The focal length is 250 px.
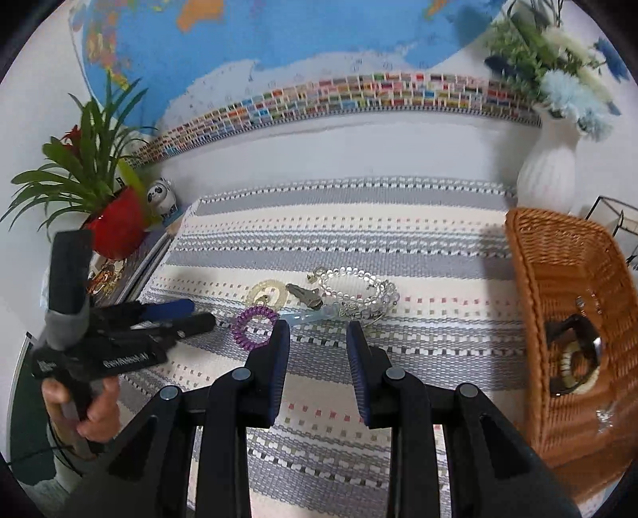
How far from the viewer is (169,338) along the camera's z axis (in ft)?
0.515

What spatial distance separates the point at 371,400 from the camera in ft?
0.227

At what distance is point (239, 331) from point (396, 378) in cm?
21.3

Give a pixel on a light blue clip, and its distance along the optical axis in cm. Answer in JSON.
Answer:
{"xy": [305, 317], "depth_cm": 25.6}

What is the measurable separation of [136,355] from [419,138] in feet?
1.350

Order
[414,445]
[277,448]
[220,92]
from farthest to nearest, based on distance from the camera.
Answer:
[220,92] → [277,448] → [414,445]

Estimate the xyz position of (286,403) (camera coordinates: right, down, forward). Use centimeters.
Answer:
(-2.9, 12.7, 19.8)

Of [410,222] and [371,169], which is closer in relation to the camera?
[410,222]

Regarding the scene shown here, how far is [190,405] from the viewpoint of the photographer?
0.065 meters

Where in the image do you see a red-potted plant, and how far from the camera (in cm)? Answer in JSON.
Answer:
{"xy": [116, 227], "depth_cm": 33.8}

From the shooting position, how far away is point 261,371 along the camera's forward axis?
8.2cm

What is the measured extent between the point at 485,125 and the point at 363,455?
1.391ft

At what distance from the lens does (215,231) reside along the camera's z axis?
0.405 metres

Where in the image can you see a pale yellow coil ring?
(263, 287)

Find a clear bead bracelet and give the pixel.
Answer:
(359, 293)

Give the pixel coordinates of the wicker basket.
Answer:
(530, 279)

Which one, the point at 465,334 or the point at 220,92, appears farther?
the point at 220,92

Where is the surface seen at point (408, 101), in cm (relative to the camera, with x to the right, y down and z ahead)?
(12.4, -22.6, 26.7)

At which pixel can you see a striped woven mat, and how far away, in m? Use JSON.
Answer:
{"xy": [399, 239], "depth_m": 0.296}

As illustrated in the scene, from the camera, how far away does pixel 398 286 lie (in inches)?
9.97

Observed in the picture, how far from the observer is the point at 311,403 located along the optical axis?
195 mm

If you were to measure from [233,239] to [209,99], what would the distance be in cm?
25.2

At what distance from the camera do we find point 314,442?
0.555ft
